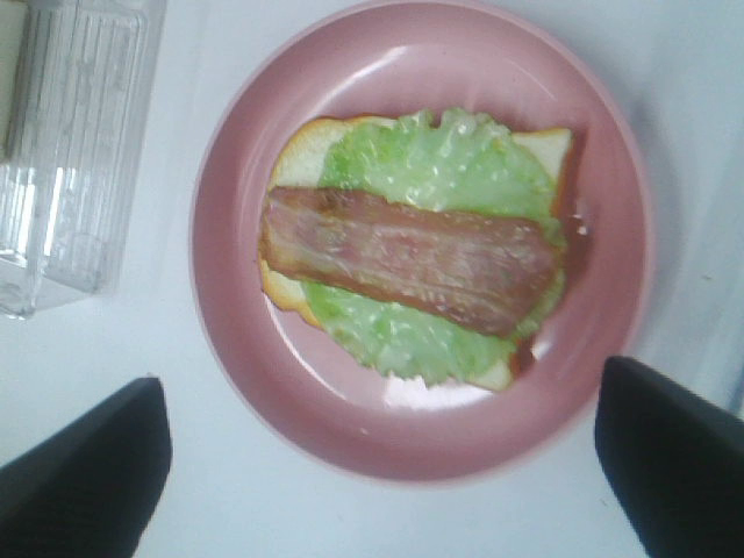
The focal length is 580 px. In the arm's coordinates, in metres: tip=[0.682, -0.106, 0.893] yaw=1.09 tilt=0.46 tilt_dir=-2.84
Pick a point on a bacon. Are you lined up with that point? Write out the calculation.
Bacon: at (473, 270)
Going straight down, the gripper lands at: (462, 324)
Offset right in the image ≈ 0.003 m
Offset up in the image ≈ 0.022 m
Image right, in the arm's axes = (cos(yaw), sin(yaw)) = (cos(1.09), sin(1.09)) = (0.462, 0.887)
Image up, in the arm's axes = (-sin(yaw), cos(yaw)) = (-0.887, 0.462)
Move = offset right * image right + offset up * image up = 0.003 * (0.462, 0.887) + 0.022 * (-0.887, 0.462) = (-0.018, 0.013) m
Goal = tip + move = (0.682, -0.106) + (-0.018, 0.013) = (0.664, -0.093) m
Distance to move = sqrt((-0.018)^2 + 0.013^2) = 0.022 m
Lined up (within 0.02 m)? 0.022 >= 0.02, so no
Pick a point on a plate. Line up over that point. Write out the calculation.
Plate: at (391, 58)
Going straight down, the gripper lands at: (462, 324)
Offset right in the image ≈ -0.037 m
Offset up in the image ≈ 0.113 m
Image right, in the arm's axes = (cos(yaw), sin(yaw)) = (cos(1.09), sin(1.09)) = (0.462, 0.887)
Image up, in the arm's axes = (-sin(yaw), cos(yaw)) = (-0.887, 0.462)
Move = offset right * image right + offset up * image up = -0.037 * (0.462, 0.887) + 0.113 * (-0.887, 0.462) = (-0.117, 0.019) m
Goal = tip + move = (0.682, -0.106) + (-0.117, 0.019) = (0.565, -0.087) m
Distance to move = sqrt((-0.117)^2 + 0.019^2) = 0.119 m
Already lined up (within 0.02 m)? 0.119 >= 0.02, so no
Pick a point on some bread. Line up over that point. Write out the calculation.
Bread: at (298, 167)
Going straight down, the gripper lands at: (462, 324)
Offset right in the image ≈ -0.078 m
Offset up in the image ≈ 0.065 m
Image right, in the arm's axes = (cos(yaw), sin(yaw)) = (cos(1.09), sin(1.09)) = (0.462, 0.887)
Image up, in the arm's axes = (-sin(yaw), cos(yaw)) = (-0.887, 0.462)
Move = offset right * image right + offset up * image up = -0.078 * (0.462, 0.887) + 0.065 * (-0.887, 0.462) = (-0.094, -0.039) m
Goal = tip + move = (0.682, -0.106) + (-0.094, -0.039) = (0.588, -0.145) m
Distance to move = sqrt((-0.094)^2 + (-0.039)^2) = 0.102 m
Already lined up (within 0.02 m)? 0.102 >= 0.02, so no
